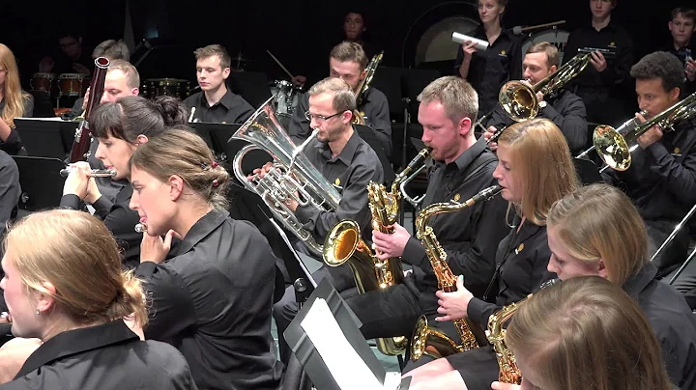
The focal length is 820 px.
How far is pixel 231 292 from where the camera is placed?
2547mm

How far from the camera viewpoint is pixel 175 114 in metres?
3.92

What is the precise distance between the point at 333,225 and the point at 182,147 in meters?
1.44

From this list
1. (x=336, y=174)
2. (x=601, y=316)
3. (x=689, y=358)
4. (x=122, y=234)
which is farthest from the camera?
(x=336, y=174)

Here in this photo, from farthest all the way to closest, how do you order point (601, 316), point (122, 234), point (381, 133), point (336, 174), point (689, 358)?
1. point (381, 133)
2. point (336, 174)
3. point (122, 234)
4. point (689, 358)
5. point (601, 316)

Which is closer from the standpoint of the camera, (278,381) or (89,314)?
(89,314)

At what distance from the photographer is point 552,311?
165 cm

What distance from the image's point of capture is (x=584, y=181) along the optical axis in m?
4.23

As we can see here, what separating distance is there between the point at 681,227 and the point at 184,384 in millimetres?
3334

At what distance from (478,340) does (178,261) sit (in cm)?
141

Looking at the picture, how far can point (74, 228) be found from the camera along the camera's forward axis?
6.23ft

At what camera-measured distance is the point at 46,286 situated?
1840 millimetres

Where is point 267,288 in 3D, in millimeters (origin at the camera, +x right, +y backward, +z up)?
(-266, -2689, -308)

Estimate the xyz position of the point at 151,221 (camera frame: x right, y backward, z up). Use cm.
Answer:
(-66, -274, -9)

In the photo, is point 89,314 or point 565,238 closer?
point 89,314

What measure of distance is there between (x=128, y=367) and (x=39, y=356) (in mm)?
194

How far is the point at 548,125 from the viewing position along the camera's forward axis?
3117 millimetres

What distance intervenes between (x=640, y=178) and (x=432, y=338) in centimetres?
205

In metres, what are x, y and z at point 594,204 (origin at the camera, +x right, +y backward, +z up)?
(0.72, -2.40, -0.03)

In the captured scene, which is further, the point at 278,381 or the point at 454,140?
the point at 454,140

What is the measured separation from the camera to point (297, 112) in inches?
262

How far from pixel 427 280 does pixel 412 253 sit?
21 centimetres

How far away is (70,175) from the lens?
355cm
